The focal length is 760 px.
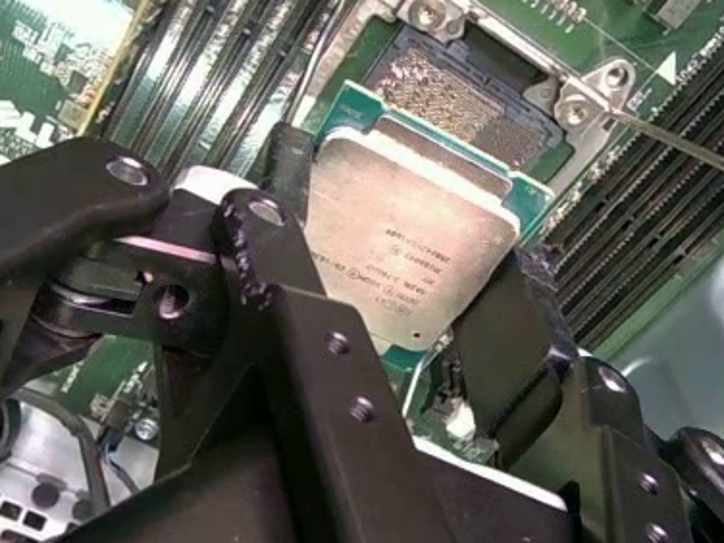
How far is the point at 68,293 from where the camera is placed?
101mm

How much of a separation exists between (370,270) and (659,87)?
9.9 cm

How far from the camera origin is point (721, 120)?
19.8 cm

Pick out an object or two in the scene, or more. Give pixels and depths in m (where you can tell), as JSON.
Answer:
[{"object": "cpu", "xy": [409, 241], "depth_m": 0.149}, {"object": "thin metal locking lever", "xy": [719, 166]}]

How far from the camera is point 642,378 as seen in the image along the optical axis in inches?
9.12

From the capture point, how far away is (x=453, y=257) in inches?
5.94

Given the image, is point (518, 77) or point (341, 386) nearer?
point (341, 386)

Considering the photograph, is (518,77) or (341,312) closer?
(341,312)

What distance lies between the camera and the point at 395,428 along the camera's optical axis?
80mm

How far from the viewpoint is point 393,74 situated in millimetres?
193

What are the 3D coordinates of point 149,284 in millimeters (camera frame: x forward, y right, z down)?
(107, -30, 2)

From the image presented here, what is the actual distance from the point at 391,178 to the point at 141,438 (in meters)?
0.165

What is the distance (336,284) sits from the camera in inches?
6.05

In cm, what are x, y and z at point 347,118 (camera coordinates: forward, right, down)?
(14.8, -0.3, -3.0)

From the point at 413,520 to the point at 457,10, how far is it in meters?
0.144

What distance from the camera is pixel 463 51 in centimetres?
19.0

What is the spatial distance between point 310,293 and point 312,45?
0.112 metres

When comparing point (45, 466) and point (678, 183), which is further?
point (45, 466)
